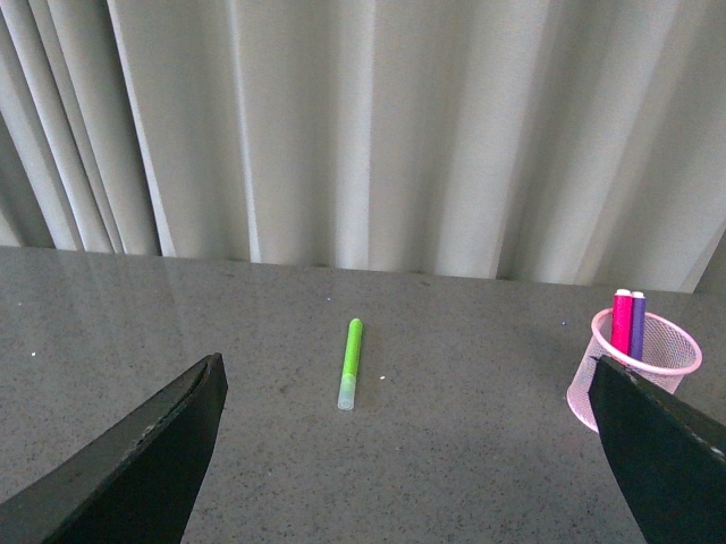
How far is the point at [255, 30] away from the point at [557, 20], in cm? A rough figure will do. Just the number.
34

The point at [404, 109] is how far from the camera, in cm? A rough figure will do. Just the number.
56

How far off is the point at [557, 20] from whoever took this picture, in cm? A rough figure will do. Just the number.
50

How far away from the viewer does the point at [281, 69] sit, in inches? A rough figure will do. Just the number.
21

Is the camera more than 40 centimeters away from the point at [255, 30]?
Yes

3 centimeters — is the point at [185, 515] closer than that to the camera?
No

